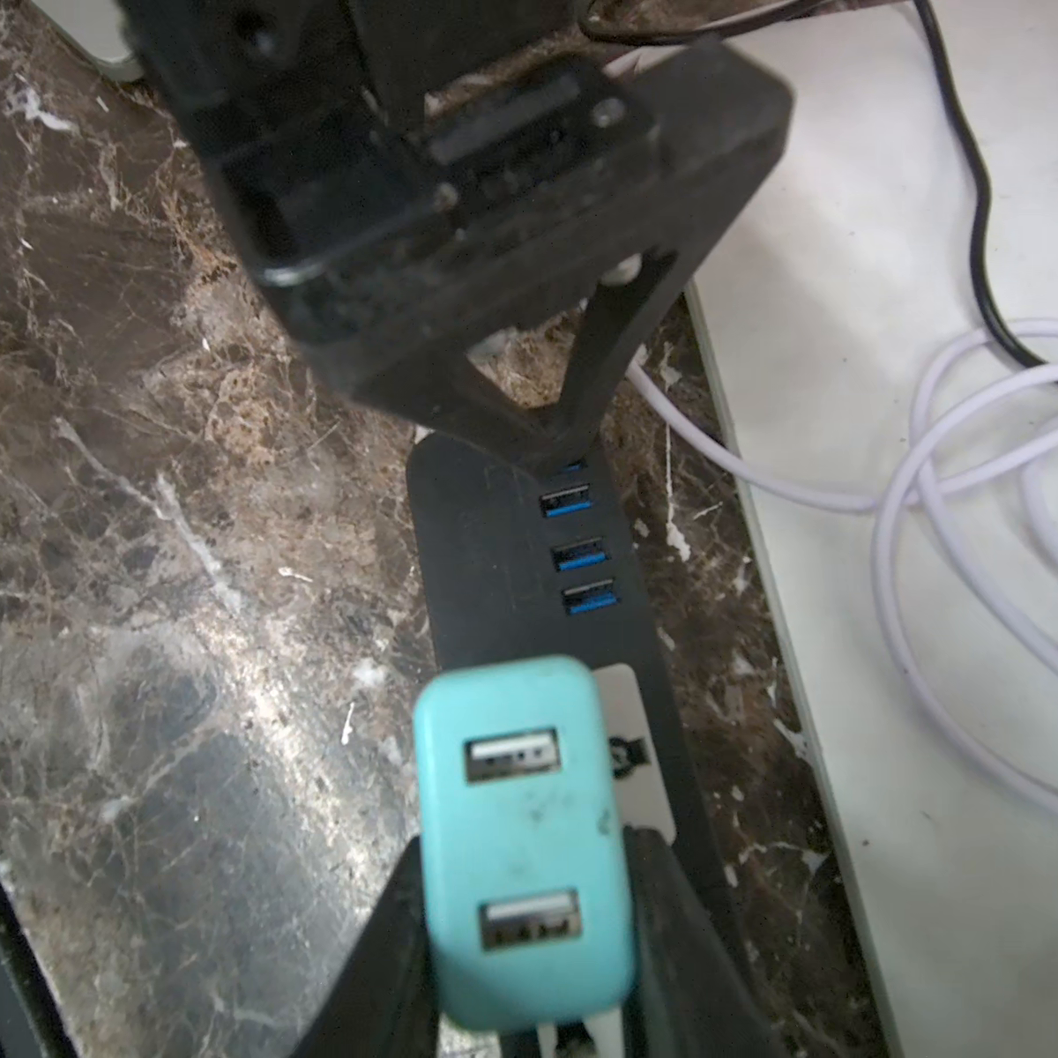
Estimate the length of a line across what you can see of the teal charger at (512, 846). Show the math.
Physical size ≈ 2.5 cm
Opposite edges: (423, 859), (621, 831)
Apparent size = √((621 - 423)² + (859 - 831)²) = 200 px
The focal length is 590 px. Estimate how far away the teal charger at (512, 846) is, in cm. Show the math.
Distance from the camera = focal length · physical size / apparent size = 590 · 2.5 / 200 = 7.4 cm
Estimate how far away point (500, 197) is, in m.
0.066
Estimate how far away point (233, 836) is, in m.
0.153
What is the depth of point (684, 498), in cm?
17.2
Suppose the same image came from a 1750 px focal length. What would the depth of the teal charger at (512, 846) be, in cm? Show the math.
Distance from the camera = focal length · physical size / apparent size = 1750 · 2.5 / 200 = 21.9 cm
